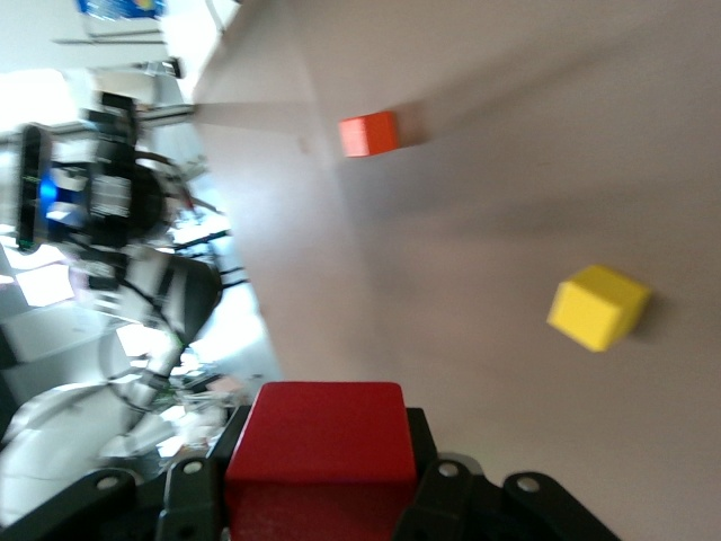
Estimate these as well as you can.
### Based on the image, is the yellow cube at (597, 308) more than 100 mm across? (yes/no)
No

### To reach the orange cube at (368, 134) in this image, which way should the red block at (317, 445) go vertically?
Up

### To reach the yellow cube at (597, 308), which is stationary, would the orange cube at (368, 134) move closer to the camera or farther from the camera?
Closer

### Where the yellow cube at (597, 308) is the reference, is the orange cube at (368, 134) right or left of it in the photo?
Left

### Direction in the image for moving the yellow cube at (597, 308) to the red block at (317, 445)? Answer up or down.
Down

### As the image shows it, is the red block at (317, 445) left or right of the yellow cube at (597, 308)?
Left

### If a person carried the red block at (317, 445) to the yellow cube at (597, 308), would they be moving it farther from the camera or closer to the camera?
Farther

